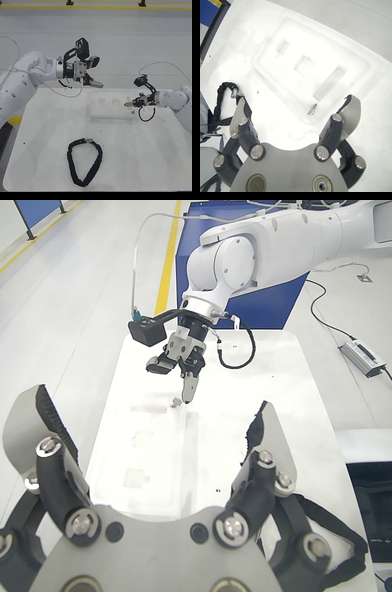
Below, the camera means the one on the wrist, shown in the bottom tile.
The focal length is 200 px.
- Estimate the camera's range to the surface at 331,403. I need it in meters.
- That's 1.32 meters.
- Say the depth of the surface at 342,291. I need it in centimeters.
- Roughly 198 centimeters from the viewpoint.
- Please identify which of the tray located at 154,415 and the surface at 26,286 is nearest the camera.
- The tray located at 154,415, by the look of it.
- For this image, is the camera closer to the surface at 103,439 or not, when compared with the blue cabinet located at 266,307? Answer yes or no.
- yes
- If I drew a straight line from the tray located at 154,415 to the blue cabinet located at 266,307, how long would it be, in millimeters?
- 554 millimeters or so.
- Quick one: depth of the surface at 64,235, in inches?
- Maybe 110 inches.
